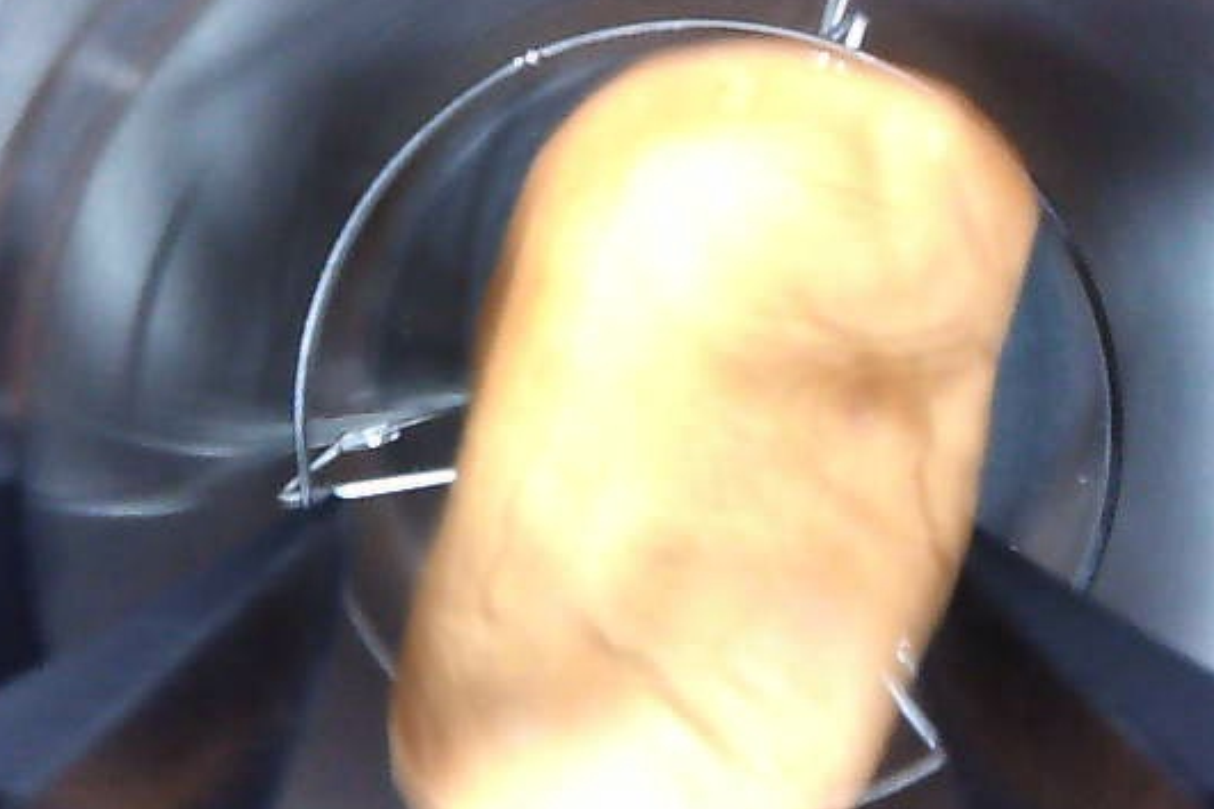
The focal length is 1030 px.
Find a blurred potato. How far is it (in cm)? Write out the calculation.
Position in the image: (712, 437)
Endpoints: (474, 398), (971, 531)
Size in pixels = sqrt((971 - 474)^2 + (531 - 398)^2) = 514 px
Real size ≈ 4.7 cm
Depth = focal length * real size / size in pixels = 1030 * 4.7 / 514 = 9.4 cm
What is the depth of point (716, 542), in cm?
9.0
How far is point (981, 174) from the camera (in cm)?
9.3
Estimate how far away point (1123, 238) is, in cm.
14.9
